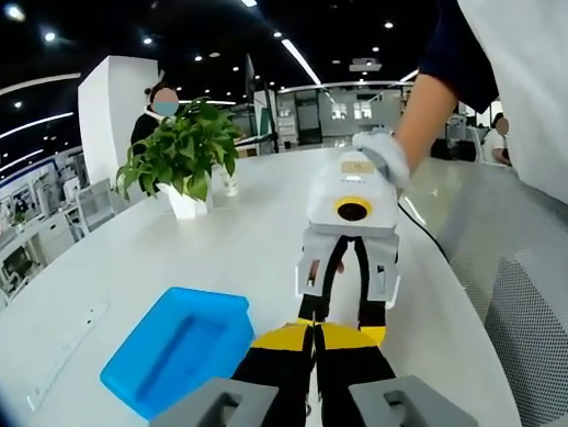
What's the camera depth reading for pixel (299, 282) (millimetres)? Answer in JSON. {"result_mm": 195}
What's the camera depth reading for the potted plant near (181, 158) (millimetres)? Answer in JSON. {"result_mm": 544}
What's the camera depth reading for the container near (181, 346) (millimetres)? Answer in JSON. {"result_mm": 232}
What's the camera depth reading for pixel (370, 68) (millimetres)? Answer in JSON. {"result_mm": 4659}
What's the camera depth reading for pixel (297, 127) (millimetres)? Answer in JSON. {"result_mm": 5489}
